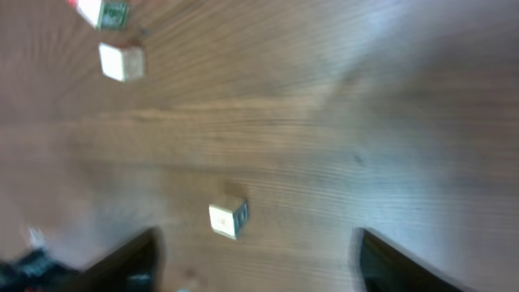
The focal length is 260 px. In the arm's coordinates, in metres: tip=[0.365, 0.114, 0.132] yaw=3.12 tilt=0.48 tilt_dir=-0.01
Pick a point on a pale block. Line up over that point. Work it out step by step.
Pale block: at (227, 219)
Where the gripper would land: (340, 124)
Gap right in the picture ≈ -0.094 m
Gap up in the picture ≈ -0.112 m
Picture right, in the arm's axes = (cos(yaw), sin(yaw)) = (cos(3.12), sin(3.12)) = (-1.000, 0.022)
Picture up, in the arm's axes = (-sin(yaw), cos(yaw)) = (-0.022, -1.000)
Move = gap right × picture right + gap up × picture up = -0.094 × (-1.000, 0.022) + (-0.112) × (-0.022, -1.000) = (0.096, 0.110) m
Goal = tip + move = (0.365, 0.114) + (0.096, 0.110) = (0.461, 0.224) m
Distance to move = √(0.096² + 0.110²) = 0.146 m
Lined up before the move (within 0.02 m)? 0.146 ≥ 0.02, so no
